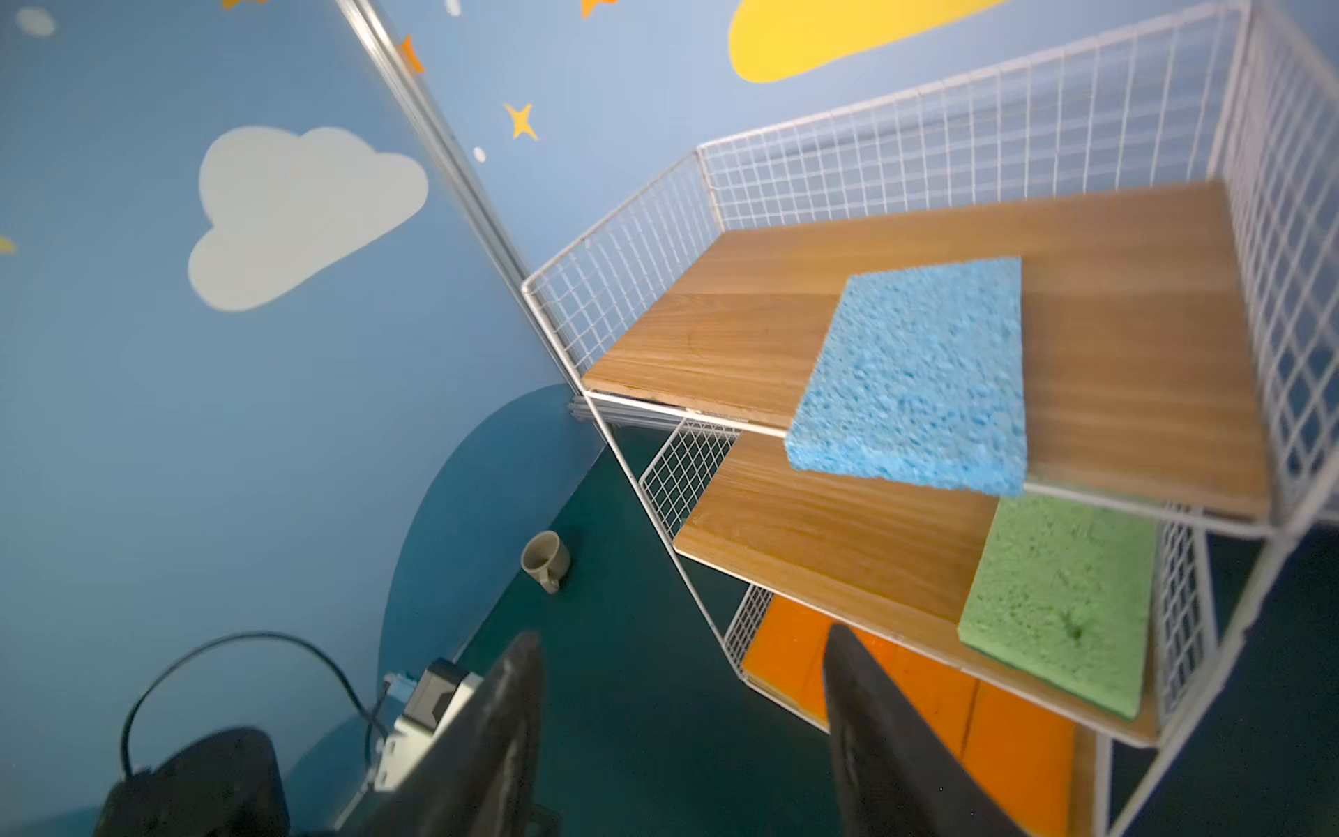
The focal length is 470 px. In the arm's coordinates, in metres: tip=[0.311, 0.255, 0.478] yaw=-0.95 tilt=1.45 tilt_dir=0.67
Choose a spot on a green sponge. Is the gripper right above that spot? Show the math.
Green sponge: pixel (1065, 600)
Going straight down, the gripper lands at: (749, 758)
Error right in the image ≈ 0.137 m
Error up in the image ≈ 0.088 m
Image right, in the arm's axes = (cos(yaw), sin(yaw)) = (cos(-0.95), sin(-0.95)) = (0.582, -0.813)
Image up, in the arm's axes = (-sin(yaw), cos(yaw)) = (0.813, 0.582)
Move = error right × image right + error up × image up = 0.137 × (0.582, -0.813) + 0.088 × (0.813, 0.582) = (0.151, -0.060) m
Goal = tip + move = (0.311, 0.255) + (0.151, -0.060) = (0.462, 0.195) m
Length of the move = √(0.151² + (-0.060)²) = 0.162 m
Lined up (within 0.02 m)? 0.162 ≥ 0.02, so no
